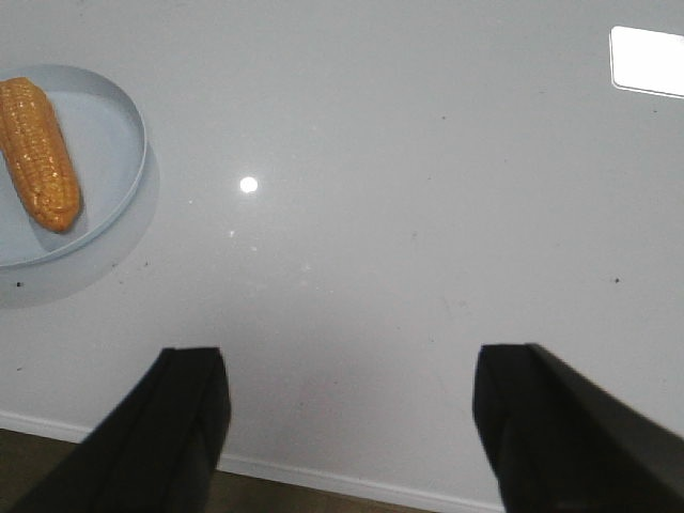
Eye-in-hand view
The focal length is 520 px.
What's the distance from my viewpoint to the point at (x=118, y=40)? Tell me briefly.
About 478 millimetres from the camera.
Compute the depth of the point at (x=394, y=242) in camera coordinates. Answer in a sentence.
The point at (x=394, y=242) sits about 395 millimetres away.
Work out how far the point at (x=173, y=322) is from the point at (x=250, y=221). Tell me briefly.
About 92 millimetres, straight-line.
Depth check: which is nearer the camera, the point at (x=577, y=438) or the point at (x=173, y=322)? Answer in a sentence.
The point at (x=577, y=438) sits closer.
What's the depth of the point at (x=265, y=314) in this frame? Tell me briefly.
Maybe 368 millimetres.
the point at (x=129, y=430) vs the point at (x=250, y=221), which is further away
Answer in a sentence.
The point at (x=250, y=221) is deeper.
